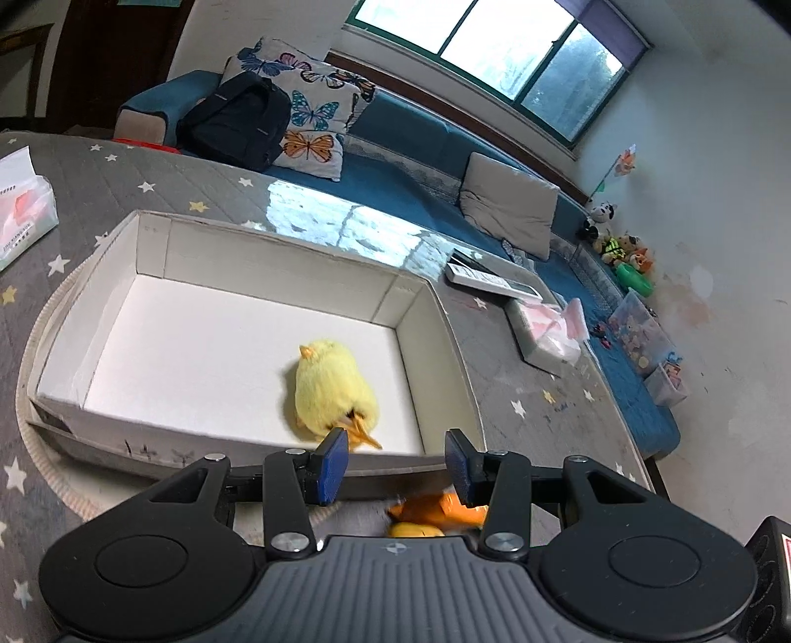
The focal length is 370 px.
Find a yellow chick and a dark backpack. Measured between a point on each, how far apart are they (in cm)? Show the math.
Yellow chick: at (333, 396), depth ≈ 23.5 cm
Dark backpack: at (240, 123), depth ≈ 101.3 cm
Difference in the image plane ≈ 95.0 cm
Depth difference = 101.3 - 23.5 = 77.8 cm
Distance = √(difference in the image plane² + depth difference²) = √(95.0² + 77.8²) = 122.8 cm
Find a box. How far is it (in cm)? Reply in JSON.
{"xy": [646, 344], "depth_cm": 157.9}
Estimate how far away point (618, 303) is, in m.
1.82
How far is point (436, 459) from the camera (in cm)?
21.4
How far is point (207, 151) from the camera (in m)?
0.98
